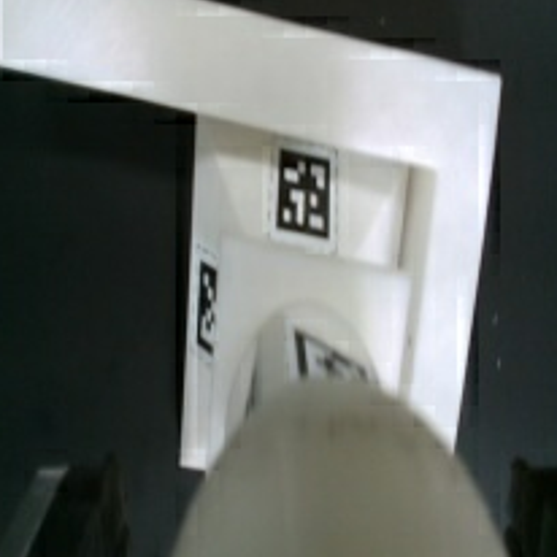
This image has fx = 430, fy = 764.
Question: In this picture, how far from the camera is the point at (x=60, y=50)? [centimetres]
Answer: 14 centimetres.

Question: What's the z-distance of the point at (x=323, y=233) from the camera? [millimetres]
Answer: 159 millimetres.

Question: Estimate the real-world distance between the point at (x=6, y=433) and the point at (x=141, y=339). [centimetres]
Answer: 7 centimetres.

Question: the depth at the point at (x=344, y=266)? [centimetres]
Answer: 12 centimetres.

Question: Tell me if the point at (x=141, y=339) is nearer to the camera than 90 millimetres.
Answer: No.

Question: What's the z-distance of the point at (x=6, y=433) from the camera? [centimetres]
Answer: 19 centimetres.

